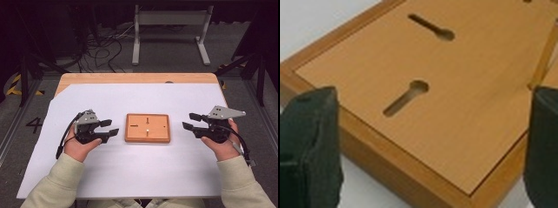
how far away is the spot at pixel (x=431, y=206) from the camera in this shot
[inches]
Depth: 7.5 inches.

From where this photo was taken, how far away is the spot at pixel (x=493, y=151), in inches?
Roughly 8.0 inches.

What's the depth of the thin brass pin @ (x=544, y=54) in this frame, in inches?
It's 9.3 inches away.

From where this photo was taken, how far away is the spot at pixel (x=283, y=54), in inches?
The depth is 10.1 inches.

Camera-to-spot at pixel (x=427, y=30) range, in inches?
Maybe 10.1 inches.

